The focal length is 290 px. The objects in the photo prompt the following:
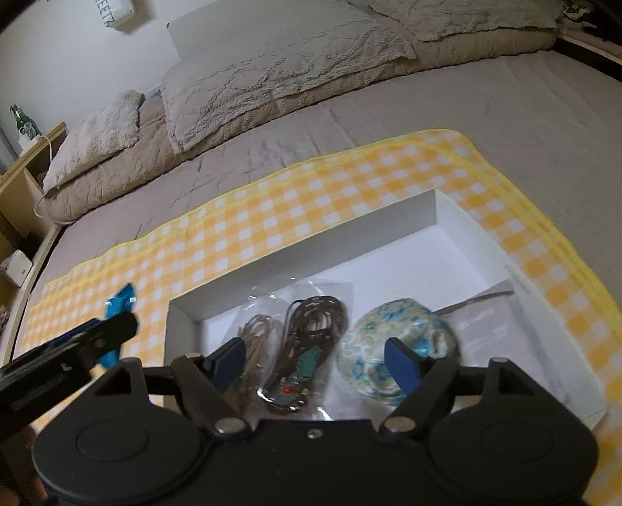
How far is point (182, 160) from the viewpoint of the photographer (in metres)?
0.659

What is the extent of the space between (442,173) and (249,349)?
0.331 m

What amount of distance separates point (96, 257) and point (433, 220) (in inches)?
25.14

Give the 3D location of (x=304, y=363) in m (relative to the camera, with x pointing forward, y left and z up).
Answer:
(0.236, 0.011, -0.079)

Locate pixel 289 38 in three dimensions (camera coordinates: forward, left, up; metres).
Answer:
(0.619, 0.080, 0.651)

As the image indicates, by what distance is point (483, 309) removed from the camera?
20.5 centimetres

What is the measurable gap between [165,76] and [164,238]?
26.35 inches

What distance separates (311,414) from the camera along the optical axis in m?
0.207

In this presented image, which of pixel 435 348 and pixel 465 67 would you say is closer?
pixel 435 348

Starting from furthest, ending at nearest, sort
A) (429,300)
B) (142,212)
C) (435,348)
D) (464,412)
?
(142,212), (429,300), (435,348), (464,412)

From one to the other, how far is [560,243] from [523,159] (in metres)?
0.172

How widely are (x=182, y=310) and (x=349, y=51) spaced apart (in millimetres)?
723

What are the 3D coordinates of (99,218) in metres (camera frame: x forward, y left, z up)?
(0.622, 0.604, 0.143)

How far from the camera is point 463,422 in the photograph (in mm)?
52

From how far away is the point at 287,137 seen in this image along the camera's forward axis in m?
0.557

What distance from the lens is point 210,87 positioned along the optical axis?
608 mm

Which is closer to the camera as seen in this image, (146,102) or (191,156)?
(191,156)

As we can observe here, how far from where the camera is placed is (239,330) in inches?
11.09

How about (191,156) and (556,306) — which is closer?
(556,306)

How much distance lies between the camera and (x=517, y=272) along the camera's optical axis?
199 mm

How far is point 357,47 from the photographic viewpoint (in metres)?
0.592

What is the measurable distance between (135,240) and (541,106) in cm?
89.2

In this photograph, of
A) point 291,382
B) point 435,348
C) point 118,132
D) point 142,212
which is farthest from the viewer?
point 118,132
